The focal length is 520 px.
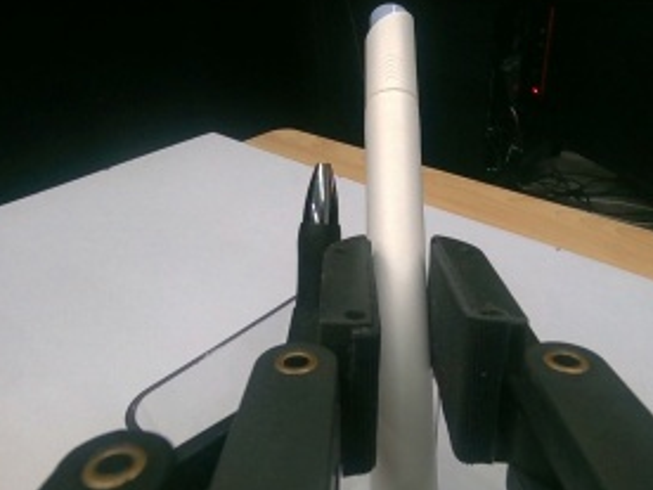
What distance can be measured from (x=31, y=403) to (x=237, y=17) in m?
0.93

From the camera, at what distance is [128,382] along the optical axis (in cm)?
26.2

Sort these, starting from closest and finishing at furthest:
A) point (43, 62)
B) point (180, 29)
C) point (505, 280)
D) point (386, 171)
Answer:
1. point (386, 171)
2. point (505, 280)
3. point (43, 62)
4. point (180, 29)

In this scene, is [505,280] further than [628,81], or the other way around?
[628,81]

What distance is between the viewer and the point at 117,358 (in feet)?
0.91

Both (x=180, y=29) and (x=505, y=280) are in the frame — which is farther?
(x=180, y=29)

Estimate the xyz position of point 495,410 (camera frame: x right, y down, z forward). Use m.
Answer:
(0.025, 0.024, 0.074)

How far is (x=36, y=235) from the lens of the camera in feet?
1.33

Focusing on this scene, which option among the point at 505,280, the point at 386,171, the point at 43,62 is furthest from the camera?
the point at 43,62

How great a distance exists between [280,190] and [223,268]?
0.396 feet

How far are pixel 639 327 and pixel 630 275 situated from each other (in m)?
0.05

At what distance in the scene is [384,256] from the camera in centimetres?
10.1

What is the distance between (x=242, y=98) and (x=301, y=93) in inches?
9.15

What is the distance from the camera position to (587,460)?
0.162 feet

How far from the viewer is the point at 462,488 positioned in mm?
197

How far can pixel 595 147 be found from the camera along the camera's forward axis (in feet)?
5.99

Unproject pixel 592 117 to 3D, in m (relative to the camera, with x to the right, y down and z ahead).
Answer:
(0.948, -0.455, 1.795)

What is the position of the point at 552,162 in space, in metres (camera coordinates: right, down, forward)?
(0.943, -0.345, 2.112)

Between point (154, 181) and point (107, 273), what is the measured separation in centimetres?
15.4

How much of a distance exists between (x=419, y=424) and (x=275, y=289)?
0.775ft

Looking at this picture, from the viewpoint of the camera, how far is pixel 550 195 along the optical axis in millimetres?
1870

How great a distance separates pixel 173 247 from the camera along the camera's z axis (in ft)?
1.23

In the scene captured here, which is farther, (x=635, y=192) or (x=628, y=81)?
(x=635, y=192)
